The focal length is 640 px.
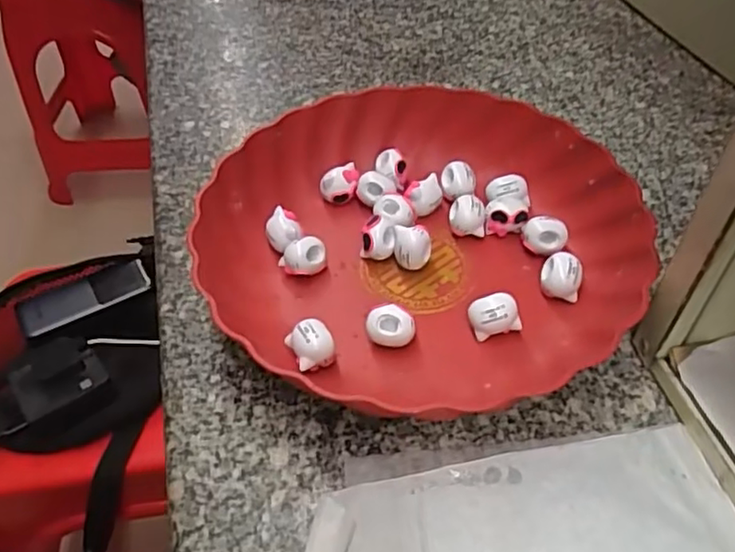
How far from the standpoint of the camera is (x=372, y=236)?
374 millimetres

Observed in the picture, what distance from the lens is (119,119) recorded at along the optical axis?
2.046 m

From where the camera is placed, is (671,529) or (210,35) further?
(210,35)

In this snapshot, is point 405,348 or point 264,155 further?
point 264,155

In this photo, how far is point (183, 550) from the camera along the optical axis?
0.914 feet

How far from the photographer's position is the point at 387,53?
0.560 m

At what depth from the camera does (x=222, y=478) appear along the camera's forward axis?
300 mm

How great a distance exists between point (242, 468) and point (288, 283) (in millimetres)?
117

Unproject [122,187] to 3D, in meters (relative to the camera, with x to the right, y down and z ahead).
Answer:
(-0.634, -0.228, 1.654)

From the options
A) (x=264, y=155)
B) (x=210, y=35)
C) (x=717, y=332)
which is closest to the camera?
(x=717, y=332)

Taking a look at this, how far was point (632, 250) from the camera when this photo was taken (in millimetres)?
344

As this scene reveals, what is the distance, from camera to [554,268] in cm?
35.3

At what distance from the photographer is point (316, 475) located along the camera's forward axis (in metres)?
0.299

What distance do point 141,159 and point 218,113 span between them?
1183 millimetres

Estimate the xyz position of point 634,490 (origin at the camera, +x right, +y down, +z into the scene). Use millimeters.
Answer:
(118, 95, 282)

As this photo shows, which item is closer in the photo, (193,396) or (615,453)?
(615,453)

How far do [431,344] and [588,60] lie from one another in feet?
1.085

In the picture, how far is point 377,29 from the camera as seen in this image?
596mm

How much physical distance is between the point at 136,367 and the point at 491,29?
474 mm

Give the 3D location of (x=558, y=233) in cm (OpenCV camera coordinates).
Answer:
(11.2, -2.5, 37.3)

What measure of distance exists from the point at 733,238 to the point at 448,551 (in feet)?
0.569

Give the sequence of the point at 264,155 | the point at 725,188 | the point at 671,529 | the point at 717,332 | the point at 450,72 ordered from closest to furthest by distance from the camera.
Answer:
the point at 725,188
the point at 671,529
the point at 717,332
the point at 264,155
the point at 450,72

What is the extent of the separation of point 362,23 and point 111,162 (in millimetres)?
1189
